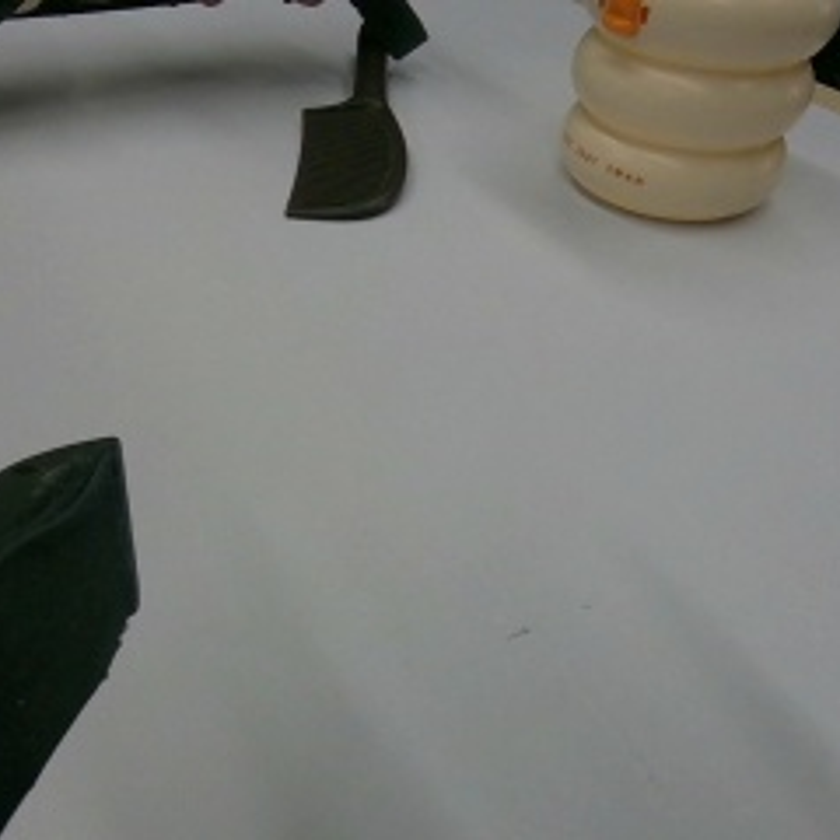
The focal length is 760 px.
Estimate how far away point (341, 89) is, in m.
0.448
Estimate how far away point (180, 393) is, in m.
0.240
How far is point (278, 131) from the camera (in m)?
0.397
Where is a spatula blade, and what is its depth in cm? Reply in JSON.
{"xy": [344, 159], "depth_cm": 35.8}
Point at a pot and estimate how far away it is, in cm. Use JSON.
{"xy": [694, 106], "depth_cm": 30.0}
